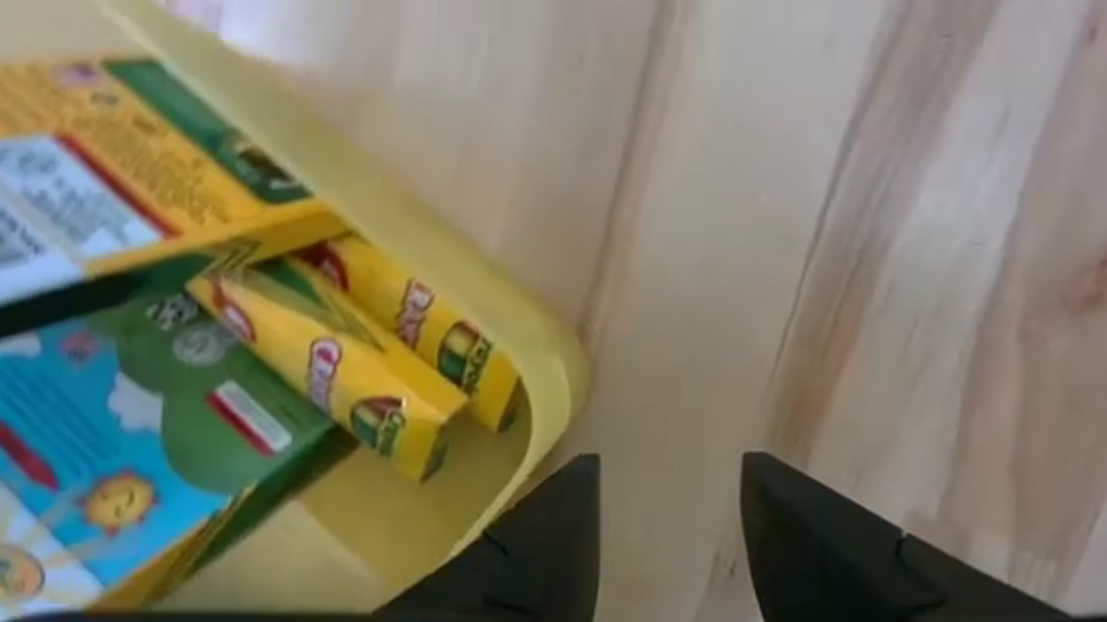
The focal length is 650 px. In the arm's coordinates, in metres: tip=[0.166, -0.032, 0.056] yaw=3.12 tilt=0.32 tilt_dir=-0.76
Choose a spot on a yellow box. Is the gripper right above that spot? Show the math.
Yellow box: at (112, 169)
Where the gripper would land: (715, 399)
Error right in the picture ≈ -0.120 m
Error up in the picture ≈ 0.056 m
Picture right, in the arm's axes = (cos(yaw), sin(yaw)) = (cos(3.12), sin(3.12)) = (-1.000, 0.022)
Picture up, in the arm's axes = (-sin(yaw), cos(yaw)) = (-0.022, -1.000)
Move = error right × picture right + error up × picture up = -0.120 × (-1.000, 0.022) + 0.056 × (-0.022, -1.000) = (0.119, -0.059) m
New position = tip + move = (0.166, -0.032) + (0.119, -0.059) = (0.285, -0.091) m
Length of the move = √(0.119² + (-0.059)²) = 0.133 m
Lined up (within 0.02 m)? 0.133 ≥ 0.02, so no
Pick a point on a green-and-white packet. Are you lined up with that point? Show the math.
Green-and-white packet: at (94, 467)
Where the gripper would land: (715, 399)
Error right in the picture ≈ -0.136 m
Error up in the picture ≈ -0.010 m
Picture right, in the arm's axes = (cos(yaw), sin(yaw)) = (cos(3.12), sin(3.12)) = (-1.000, 0.022)
Picture up, in the arm's axes = (-sin(yaw), cos(yaw)) = (-0.022, -1.000)
Move = error right × picture right + error up × picture up = -0.136 × (-1.000, 0.022) + (-0.010) × (-0.022, -1.000) = (0.136, 0.007) m
New position = tip + move = (0.166, -0.032) + (0.136, 0.007) = (0.302, -0.025) m
Length of the move = √(0.136² + 0.007²) = 0.136 m
Lined up (within 0.02 m)? 0.136 ≥ 0.02, so no
